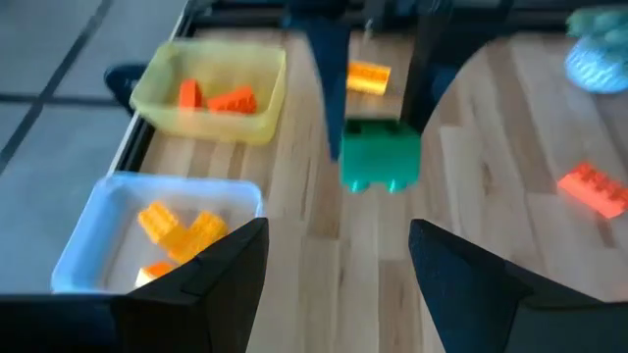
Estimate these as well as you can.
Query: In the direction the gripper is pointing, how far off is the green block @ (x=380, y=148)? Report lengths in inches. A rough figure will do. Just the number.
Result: 2
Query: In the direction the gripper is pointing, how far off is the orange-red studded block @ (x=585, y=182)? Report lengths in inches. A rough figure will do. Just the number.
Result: 10
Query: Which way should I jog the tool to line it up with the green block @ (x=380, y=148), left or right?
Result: right
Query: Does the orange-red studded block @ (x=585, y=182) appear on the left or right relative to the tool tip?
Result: right
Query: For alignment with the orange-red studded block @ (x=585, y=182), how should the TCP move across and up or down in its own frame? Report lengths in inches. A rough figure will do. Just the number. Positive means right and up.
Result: (12, -3)
